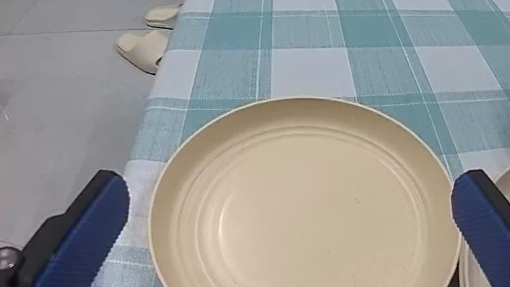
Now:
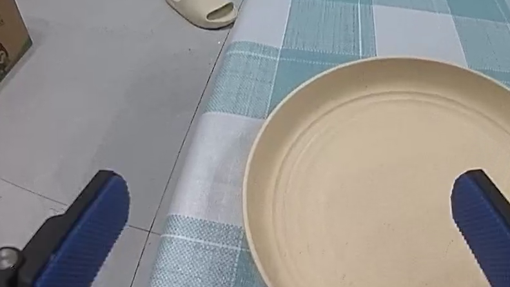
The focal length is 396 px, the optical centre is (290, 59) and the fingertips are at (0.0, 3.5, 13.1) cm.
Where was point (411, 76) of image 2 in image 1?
[296, 113]
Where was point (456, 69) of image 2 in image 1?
[337, 103]
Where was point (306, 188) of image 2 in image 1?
[203, 215]
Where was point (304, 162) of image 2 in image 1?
[201, 195]
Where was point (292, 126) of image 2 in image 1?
[191, 166]
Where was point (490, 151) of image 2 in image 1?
[370, 170]
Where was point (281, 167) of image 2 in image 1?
[182, 200]
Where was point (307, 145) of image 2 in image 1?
[203, 180]
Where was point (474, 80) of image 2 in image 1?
[353, 110]
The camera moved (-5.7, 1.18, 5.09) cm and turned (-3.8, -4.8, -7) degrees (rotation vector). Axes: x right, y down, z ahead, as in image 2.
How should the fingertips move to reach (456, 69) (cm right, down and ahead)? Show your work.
In image 1: (337, 103)
Lens distortion: too large to triangulate
Depth ≈ 25.1 cm
Right of the camera ≈ 11.2 cm
Down from the camera ≈ 0.7 cm
From the fingertips = (right, down, depth) - fingertips = (11.2, 0.7, 25.1) - (0.0, 3.5, 13.1) = (11.2, -2.8, 12.0) cm
Between the fingers? no
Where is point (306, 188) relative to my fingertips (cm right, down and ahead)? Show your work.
In image 1: (203, 215)
Lens distortion: too large to triangulate
Depth ≈ 20.6 cm
Right of the camera ≈ 0.9 cm
Down from the camera ≈ 7.0 cm
From the fingertips = (right, down, depth) - fingertips = (0.9, 7.0, 20.6) - (0.0, 3.5, 13.1) = (0.9, 3.5, 7.5) cm
Between the fingers? no
